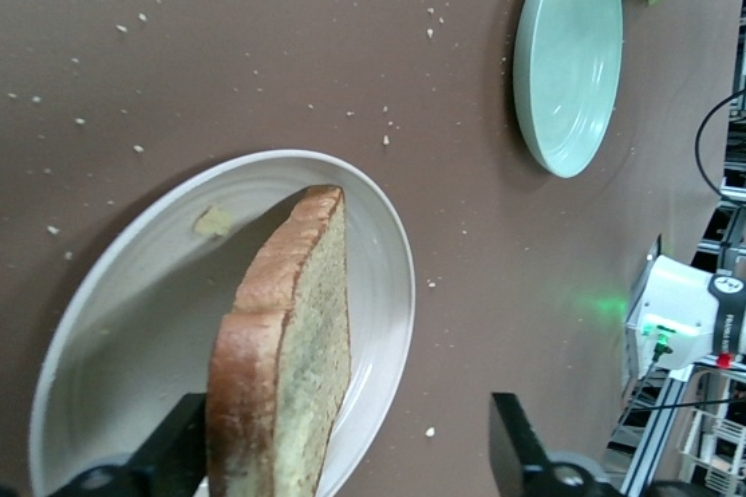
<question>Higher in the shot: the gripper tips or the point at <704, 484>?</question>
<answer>the gripper tips</answer>
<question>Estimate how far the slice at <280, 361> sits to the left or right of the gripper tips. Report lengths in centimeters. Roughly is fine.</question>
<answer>left 2 cm</answer>
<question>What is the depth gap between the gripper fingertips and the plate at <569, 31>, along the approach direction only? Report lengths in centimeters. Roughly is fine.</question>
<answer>about 33 cm</answer>
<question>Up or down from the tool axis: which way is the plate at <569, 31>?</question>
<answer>up</answer>
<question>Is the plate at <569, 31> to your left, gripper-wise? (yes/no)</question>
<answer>no</answer>
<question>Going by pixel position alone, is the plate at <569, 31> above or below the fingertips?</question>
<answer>above</answer>
